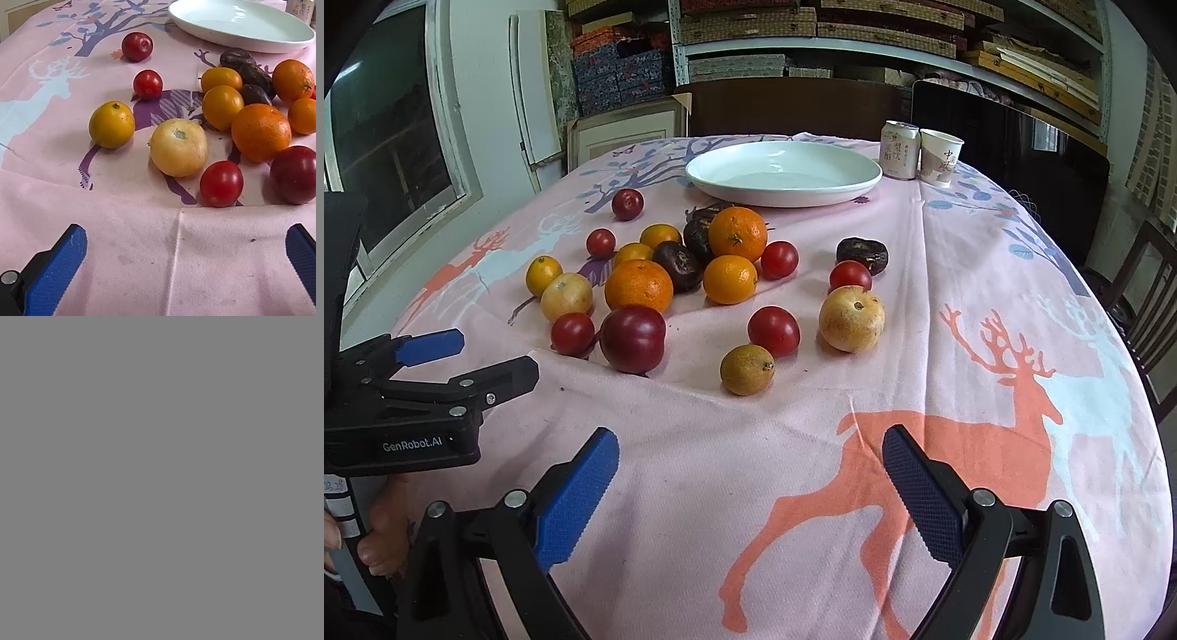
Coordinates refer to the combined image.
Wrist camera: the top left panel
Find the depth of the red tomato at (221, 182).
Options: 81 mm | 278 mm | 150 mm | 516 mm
150 mm
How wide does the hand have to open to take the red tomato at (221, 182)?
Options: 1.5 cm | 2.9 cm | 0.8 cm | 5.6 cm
2.9 cm
